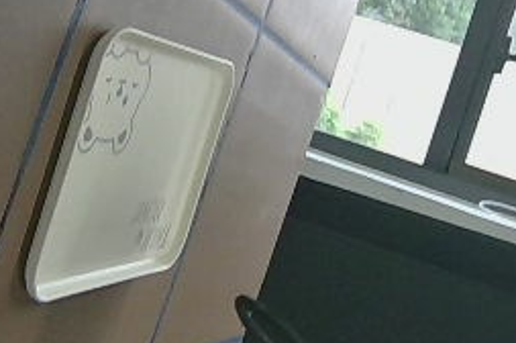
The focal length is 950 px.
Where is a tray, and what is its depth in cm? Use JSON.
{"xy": [156, 94], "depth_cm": 84.9}
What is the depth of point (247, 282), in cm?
135.5
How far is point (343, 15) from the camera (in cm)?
140.0
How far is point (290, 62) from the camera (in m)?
1.213
